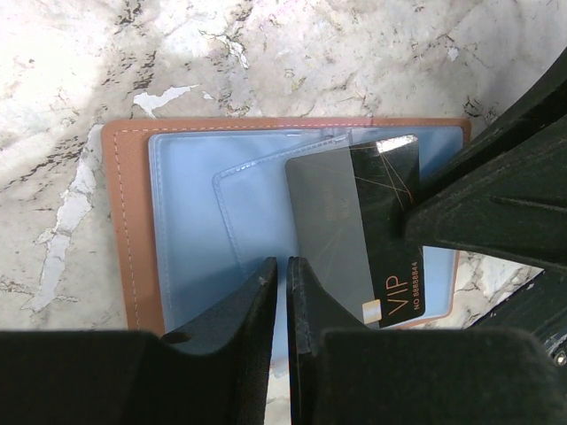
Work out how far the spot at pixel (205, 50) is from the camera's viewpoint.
12.9cm, roughly.
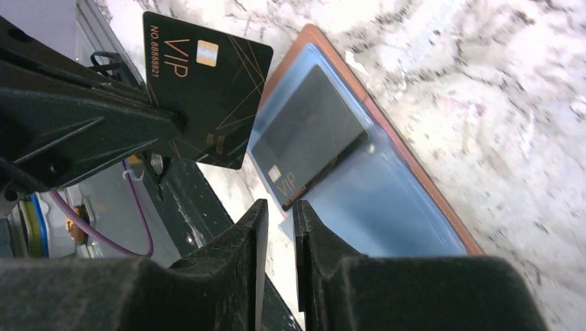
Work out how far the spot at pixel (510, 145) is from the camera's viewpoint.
11.9cm, roughly.
